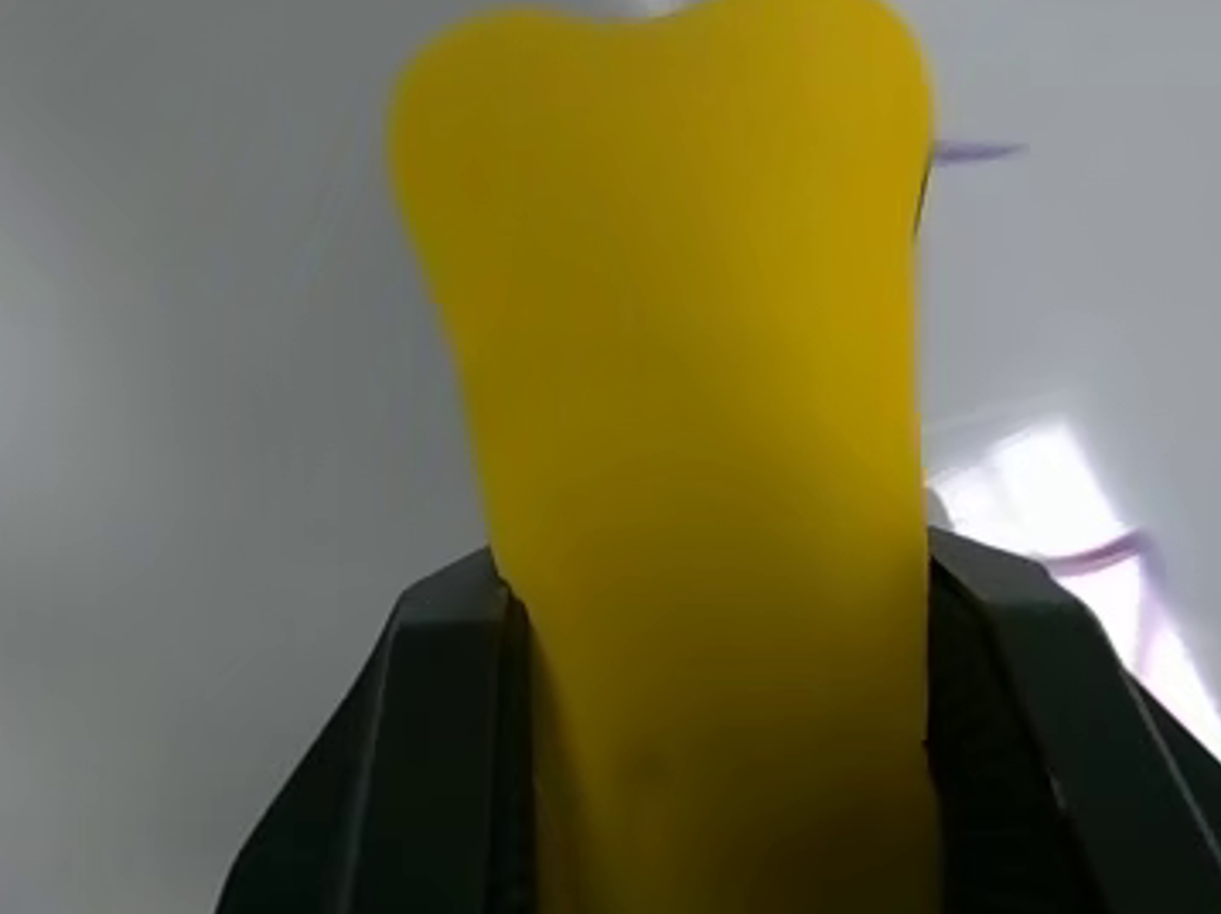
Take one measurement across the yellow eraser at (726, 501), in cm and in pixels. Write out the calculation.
True size ~ 2.6 cm
Endpoints: (487, 519), (919, 487)
Size in the image = sqrt((919 - 487)**2 + (519 - 487)**2) = 433 px
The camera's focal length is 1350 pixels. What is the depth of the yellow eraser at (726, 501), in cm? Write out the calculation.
Depth = focal length * true size / size in the image = 1350 * 2.6 / 433 = 8.1 cm
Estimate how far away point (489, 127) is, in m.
0.082
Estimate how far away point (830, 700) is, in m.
0.079
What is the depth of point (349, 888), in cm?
6.4
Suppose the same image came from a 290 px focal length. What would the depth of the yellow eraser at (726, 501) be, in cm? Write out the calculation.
Depth = focal length * true size / size in the image = 290 * 2.6 / 433 = 1.7 cm
